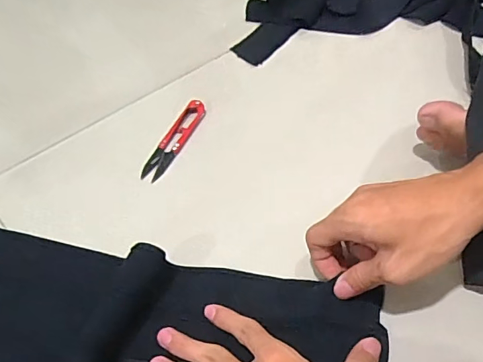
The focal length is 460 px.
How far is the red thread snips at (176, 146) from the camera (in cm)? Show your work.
Edge pixels: (201, 101), (144, 179)
Actual size: about 9.9 cm
Apparent size = sqrt((201 - 144)^2 + (179 - 101)^2) = 97 px
Depth = focal length * actual size / apparent size = 460 * 9.9 / 97 = 46.9 cm
